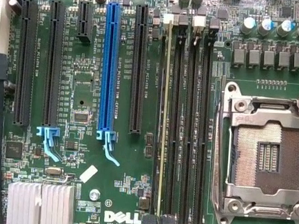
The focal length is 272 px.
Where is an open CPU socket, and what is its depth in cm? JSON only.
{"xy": [269, 155], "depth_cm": 19.1}
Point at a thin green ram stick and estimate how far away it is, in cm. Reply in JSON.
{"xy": [162, 123], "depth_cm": 19.2}
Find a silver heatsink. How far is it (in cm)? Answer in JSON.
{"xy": [39, 213], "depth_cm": 18.8}
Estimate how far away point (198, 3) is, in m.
0.196
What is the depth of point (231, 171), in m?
0.190
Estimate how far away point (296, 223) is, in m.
0.190
